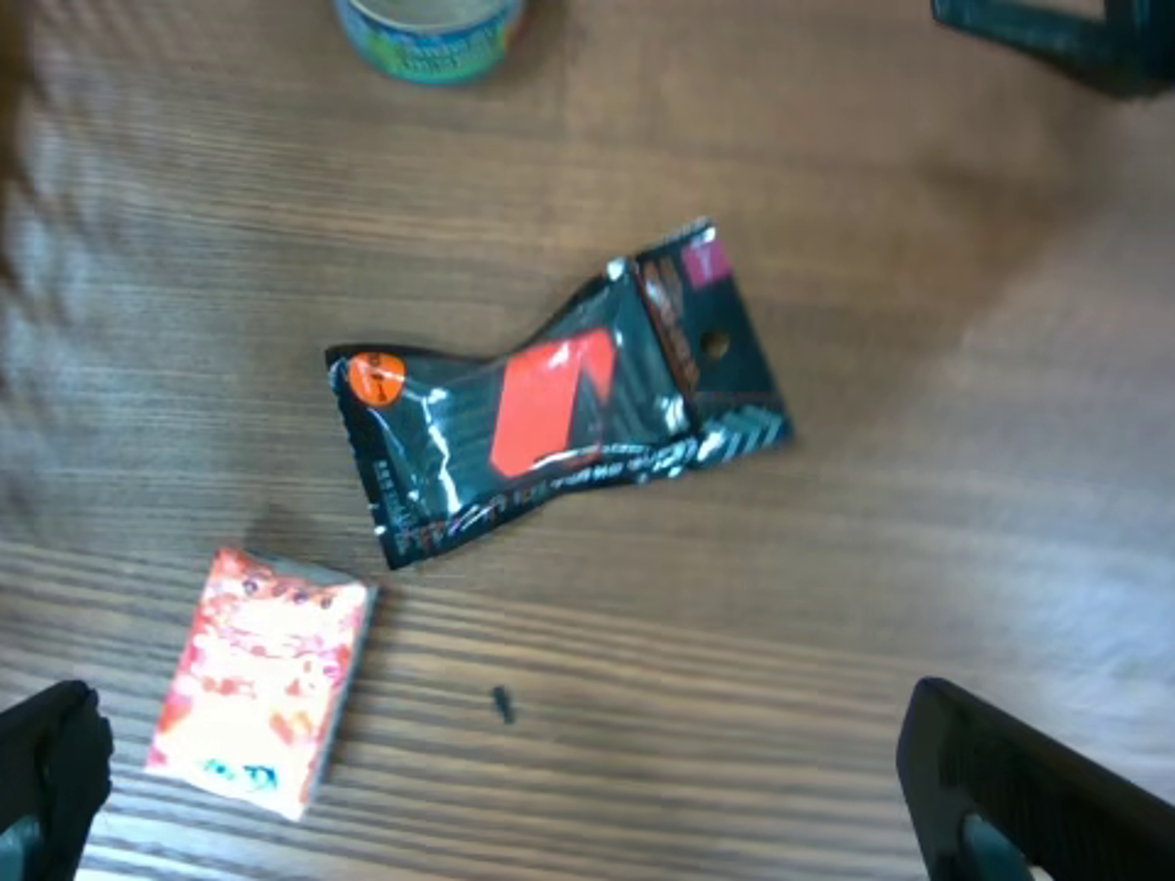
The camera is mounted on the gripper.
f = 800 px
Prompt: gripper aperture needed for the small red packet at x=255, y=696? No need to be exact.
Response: 5 centimeters

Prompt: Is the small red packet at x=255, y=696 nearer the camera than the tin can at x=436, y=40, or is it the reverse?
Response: the small red packet

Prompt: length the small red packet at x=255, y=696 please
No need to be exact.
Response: 7 centimeters

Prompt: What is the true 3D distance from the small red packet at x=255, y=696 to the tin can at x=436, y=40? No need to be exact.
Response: 23 centimeters

